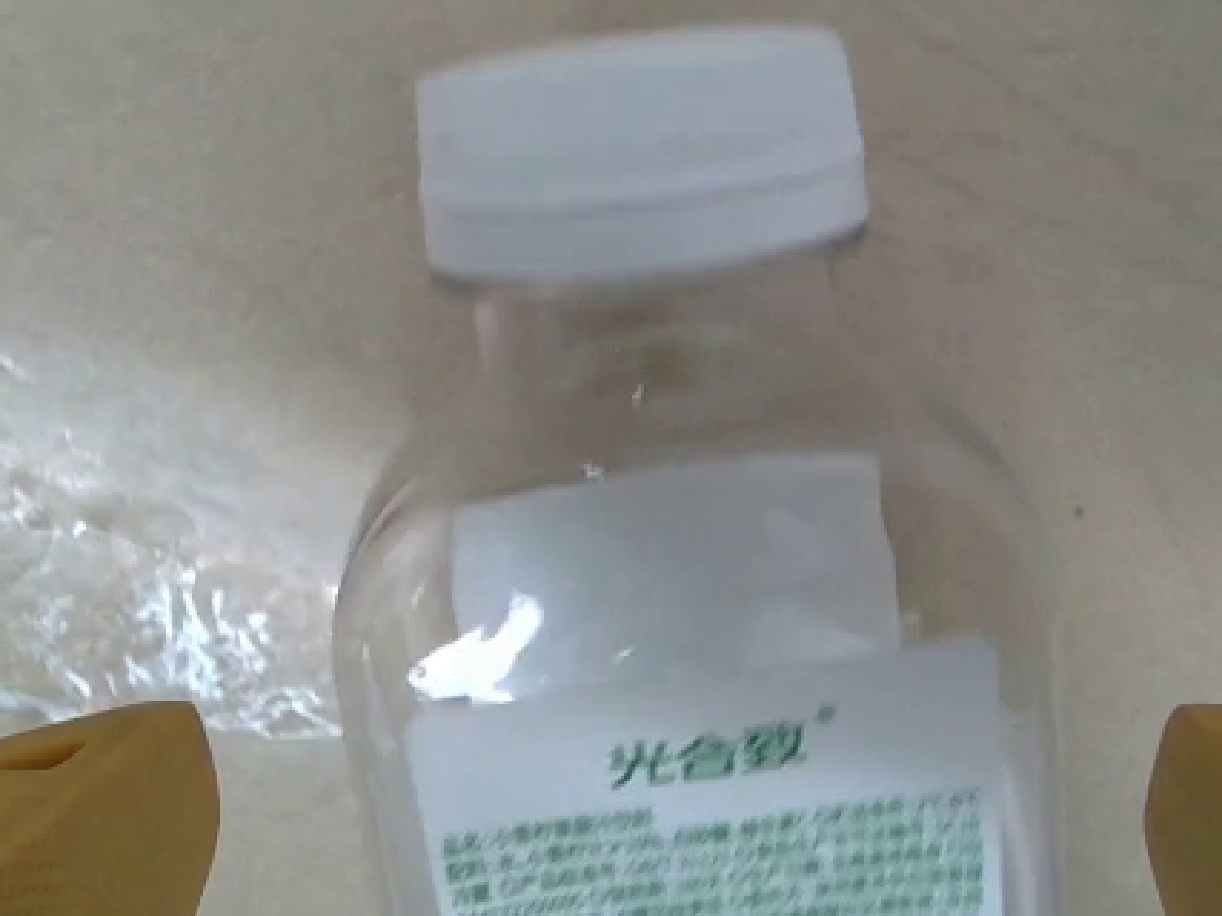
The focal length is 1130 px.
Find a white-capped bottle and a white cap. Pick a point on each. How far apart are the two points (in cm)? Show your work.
White-capped bottle: pixel (696, 642), depth ≈ 10.4 cm
White cap: pixel (691, 150), depth ≈ 12.7 cm
Gap across the image ≈ 4.9 cm
Depth gap = 12.7 - 10.4 = 2.3 cm
Distance = √(gap across the image² + depth gap²) = √(4.9² + 2.3²) = 5.4 cm
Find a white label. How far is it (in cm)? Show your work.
Pixel: (742, 860)
Opposite edges: (430, 855), (999, 842)
Span in the image = √((999 - 430)² + (855 - 842)²) = 569 px
Actual span ≈ 5.3 cm
Depth = focal length × actual span / span in the image = 1130 × 5.3 / 569 = 10.5 cm
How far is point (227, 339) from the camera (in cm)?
13.2
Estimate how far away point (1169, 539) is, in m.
0.141
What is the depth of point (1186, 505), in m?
0.140
